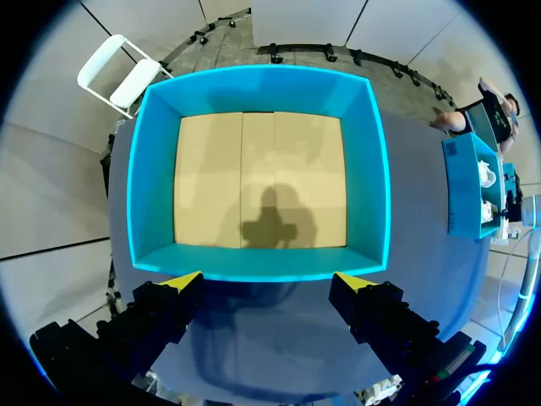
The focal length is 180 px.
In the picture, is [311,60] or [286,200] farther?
[311,60]

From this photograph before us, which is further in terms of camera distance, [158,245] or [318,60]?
[318,60]

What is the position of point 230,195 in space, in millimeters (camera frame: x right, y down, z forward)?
(-74, -22, 339)

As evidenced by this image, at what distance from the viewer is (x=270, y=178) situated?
1.115ft

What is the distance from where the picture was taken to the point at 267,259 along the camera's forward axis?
274mm

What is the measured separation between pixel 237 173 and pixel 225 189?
3.7 cm

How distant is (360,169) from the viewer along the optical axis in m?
0.278

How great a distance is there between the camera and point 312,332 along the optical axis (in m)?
0.344

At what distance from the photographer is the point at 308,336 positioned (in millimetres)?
344

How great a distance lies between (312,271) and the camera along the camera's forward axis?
216 mm

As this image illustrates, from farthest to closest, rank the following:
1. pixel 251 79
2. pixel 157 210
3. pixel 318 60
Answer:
pixel 318 60, pixel 157 210, pixel 251 79

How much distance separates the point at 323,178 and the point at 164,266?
1.042 feet

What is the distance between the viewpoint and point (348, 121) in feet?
0.985

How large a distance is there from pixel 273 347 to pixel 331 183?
0.411 m

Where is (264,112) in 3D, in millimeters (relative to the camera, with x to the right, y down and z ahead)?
(-10, -198, 339)

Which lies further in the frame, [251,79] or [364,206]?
[364,206]

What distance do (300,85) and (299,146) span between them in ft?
0.408

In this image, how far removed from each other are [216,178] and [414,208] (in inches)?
18.84

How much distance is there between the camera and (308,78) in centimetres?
22.4

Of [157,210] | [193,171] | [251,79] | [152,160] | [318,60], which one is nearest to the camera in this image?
[251,79]

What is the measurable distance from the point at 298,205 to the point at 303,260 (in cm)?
11.3

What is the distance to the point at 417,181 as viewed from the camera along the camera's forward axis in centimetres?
34.6

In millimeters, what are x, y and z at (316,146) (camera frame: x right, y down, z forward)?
(96, -122, 339)
